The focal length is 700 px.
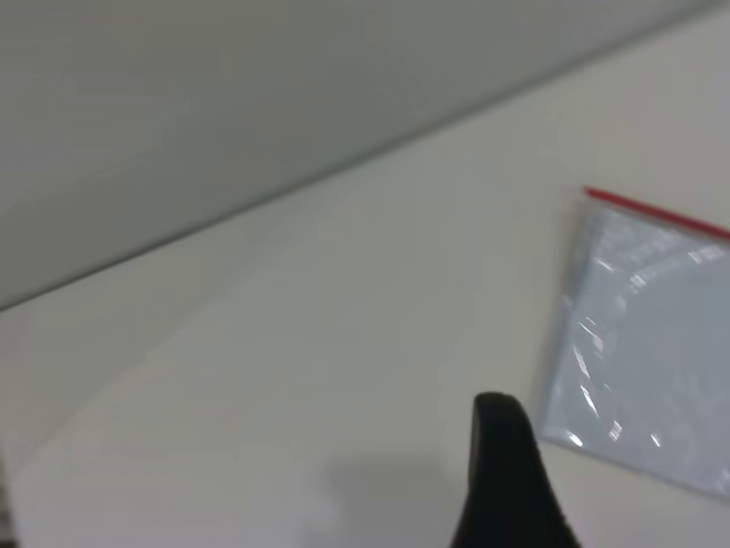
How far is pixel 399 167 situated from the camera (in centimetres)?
68.4

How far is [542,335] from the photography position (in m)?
0.627

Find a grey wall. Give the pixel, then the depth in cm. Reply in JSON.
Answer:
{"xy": [227, 115], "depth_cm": 53.5}

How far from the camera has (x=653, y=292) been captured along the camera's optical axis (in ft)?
2.068

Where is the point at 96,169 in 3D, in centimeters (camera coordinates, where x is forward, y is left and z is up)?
(52.8, 20.7, 8.5)

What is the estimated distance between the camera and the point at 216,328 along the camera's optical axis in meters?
0.653

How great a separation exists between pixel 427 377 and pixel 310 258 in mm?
158

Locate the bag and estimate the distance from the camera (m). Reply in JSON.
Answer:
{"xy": [650, 341], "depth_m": 0.619}

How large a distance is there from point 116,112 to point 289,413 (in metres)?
0.293

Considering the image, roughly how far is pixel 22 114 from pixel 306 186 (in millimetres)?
286

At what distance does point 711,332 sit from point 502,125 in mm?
270

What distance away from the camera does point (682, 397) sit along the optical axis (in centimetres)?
60.3

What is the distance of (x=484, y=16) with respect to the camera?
56.7 cm

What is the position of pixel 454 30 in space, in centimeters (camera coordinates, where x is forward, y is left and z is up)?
(56.4, -6.5, 20.2)

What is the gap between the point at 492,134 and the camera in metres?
0.686

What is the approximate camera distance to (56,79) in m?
0.430
